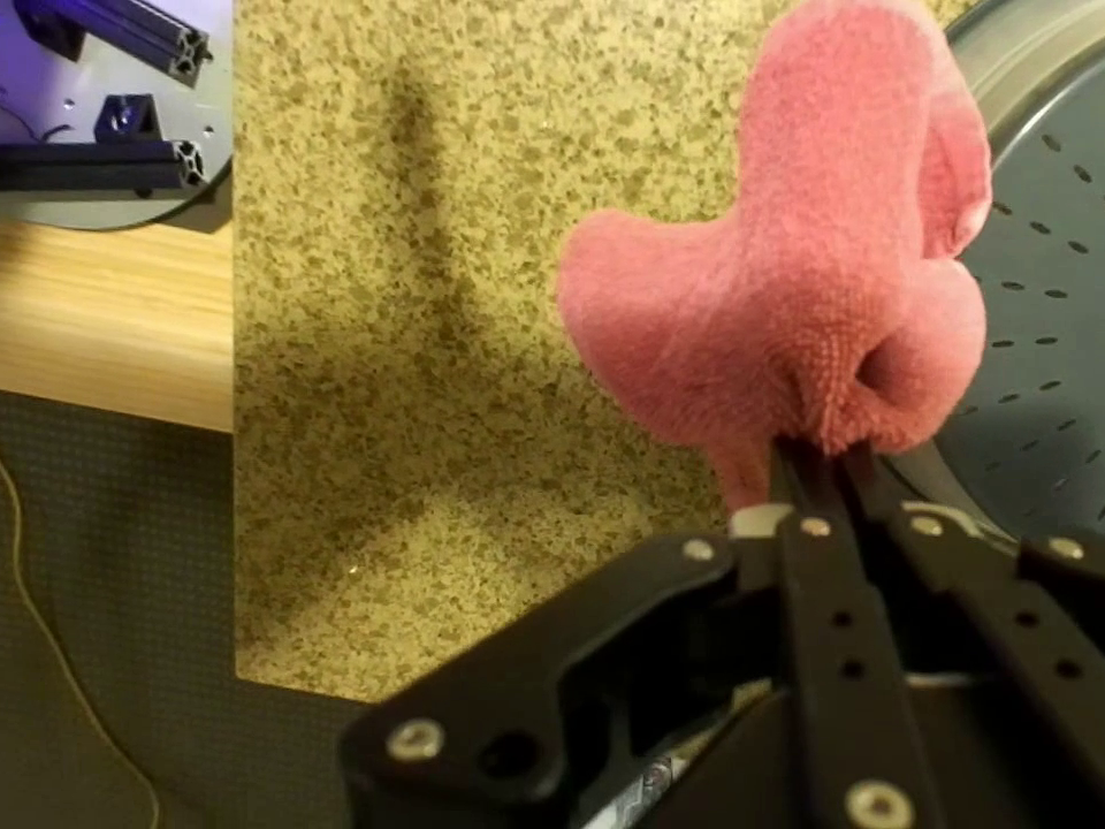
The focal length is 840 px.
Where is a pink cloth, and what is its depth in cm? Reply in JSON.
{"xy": [776, 320], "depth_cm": 15.1}
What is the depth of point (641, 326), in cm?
16.7
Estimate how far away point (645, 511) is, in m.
0.415
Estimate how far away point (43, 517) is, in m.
1.473
